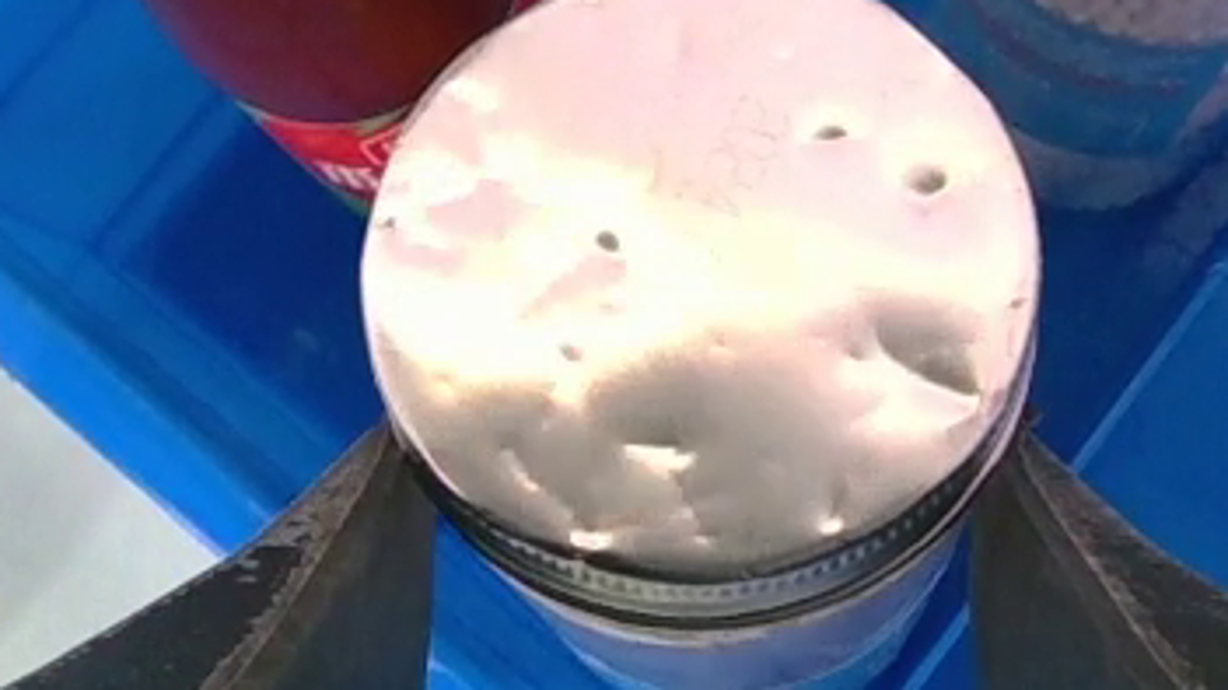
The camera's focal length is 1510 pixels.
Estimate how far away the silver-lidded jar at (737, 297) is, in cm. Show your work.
Physical size ≈ 5.6 cm
Edges: (483, 552), (960, 74)
Apparent size = √((960 - 483)² + (552 - 74)²) = 675 px
Depth = focal length · physical size / apparent size = 1510 · 5.6 / 675 = 12.5 cm
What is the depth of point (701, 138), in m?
0.128
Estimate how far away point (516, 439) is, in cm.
12.2
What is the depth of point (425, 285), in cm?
12.6
